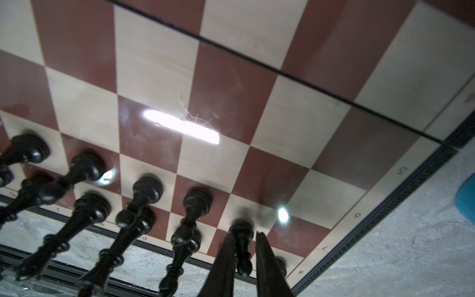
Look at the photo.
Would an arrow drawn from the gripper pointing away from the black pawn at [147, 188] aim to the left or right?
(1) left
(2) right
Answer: (2) right
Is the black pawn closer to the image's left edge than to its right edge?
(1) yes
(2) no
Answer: (1) yes
